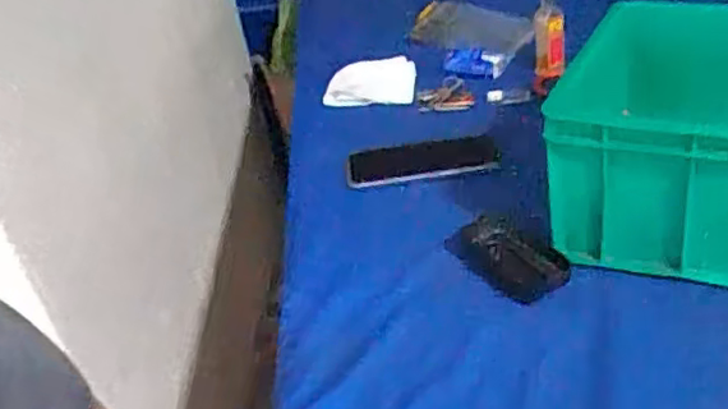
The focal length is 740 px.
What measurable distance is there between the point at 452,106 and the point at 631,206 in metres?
0.374

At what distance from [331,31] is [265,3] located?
319 millimetres

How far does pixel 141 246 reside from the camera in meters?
1.209

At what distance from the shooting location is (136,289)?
3.845 feet

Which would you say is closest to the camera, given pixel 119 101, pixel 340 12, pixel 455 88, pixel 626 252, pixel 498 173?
pixel 626 252

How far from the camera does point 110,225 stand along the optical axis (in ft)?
4.043

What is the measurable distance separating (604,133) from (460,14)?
65.2 centimetres

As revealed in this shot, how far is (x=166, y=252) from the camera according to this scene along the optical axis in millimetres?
1191

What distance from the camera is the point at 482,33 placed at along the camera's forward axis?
3.771 feet

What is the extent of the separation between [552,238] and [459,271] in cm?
8.6

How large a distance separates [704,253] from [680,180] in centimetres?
6.9

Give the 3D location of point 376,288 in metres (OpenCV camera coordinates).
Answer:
(0.015, 0.075, 0.671)

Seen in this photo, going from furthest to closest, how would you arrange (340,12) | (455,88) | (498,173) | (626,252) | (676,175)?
(340,12) → (455,88) → (498,173) → (626,252) → (676,175)

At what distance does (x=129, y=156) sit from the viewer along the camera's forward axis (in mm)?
1189

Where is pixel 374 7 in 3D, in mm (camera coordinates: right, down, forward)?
(29, -355, 1357)

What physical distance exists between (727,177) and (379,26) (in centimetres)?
91.3

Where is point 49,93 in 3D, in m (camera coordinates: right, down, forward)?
(-0.391, -0.142, 1.067)

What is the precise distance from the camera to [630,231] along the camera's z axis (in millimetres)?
582

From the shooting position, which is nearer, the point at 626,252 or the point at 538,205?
the point at 626,252

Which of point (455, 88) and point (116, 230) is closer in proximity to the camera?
point (455, 88)

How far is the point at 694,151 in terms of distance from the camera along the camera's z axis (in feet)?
1.689

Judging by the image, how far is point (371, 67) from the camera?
0.989 metres
